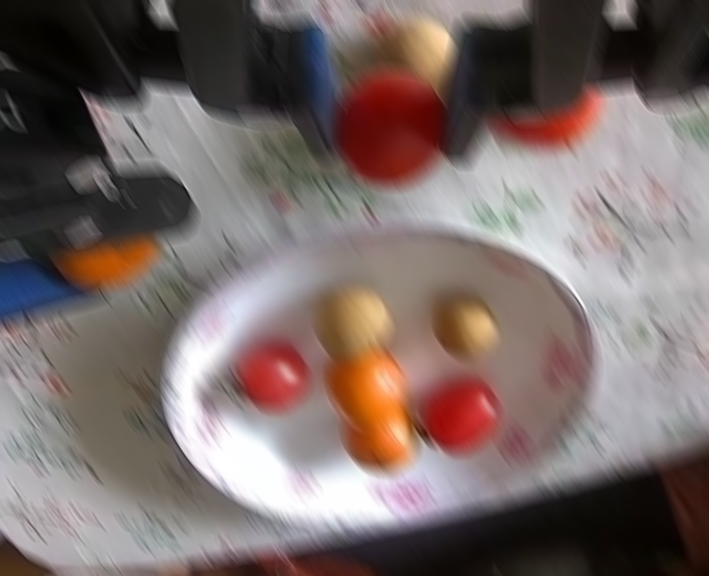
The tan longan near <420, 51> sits 18 centimetres from the camera.
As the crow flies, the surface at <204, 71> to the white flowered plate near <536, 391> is 24 centimetres.
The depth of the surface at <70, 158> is 10 centimetres.
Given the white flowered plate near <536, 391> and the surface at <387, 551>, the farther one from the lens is the surface at <387, 551>.
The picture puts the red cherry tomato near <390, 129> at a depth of 14 centimetres.
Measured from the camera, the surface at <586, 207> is 25 centimetres away.
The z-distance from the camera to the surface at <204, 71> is 9 centimetres.
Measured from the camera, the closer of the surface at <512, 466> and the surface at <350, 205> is the surface at <350, 205>.
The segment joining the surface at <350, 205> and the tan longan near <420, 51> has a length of 7 centimetres.
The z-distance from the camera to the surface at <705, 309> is 28 centimetres.
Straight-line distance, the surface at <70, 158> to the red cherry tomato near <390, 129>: 7 centimetres.
